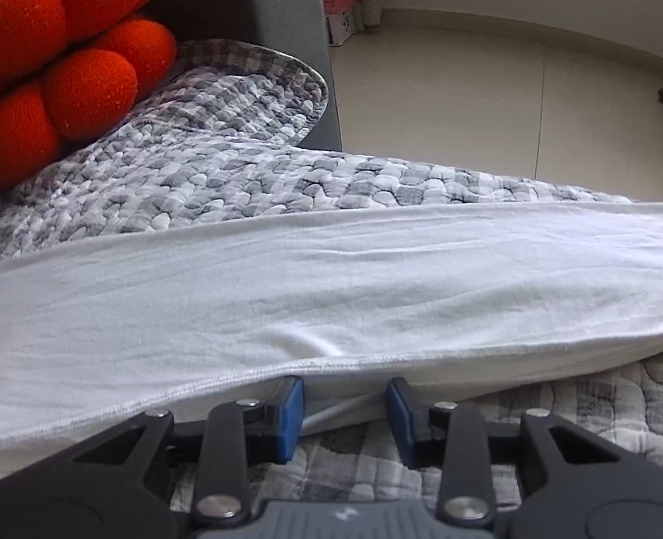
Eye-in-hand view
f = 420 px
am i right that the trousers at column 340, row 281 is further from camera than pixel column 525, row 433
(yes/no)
yes
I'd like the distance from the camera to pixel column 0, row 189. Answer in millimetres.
376 millimetres
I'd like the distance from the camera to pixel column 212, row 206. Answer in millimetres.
276 millimetres
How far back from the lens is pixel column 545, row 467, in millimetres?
60 millimetres
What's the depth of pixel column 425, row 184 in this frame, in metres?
0.271 metres
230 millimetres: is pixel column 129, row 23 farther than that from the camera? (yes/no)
yes
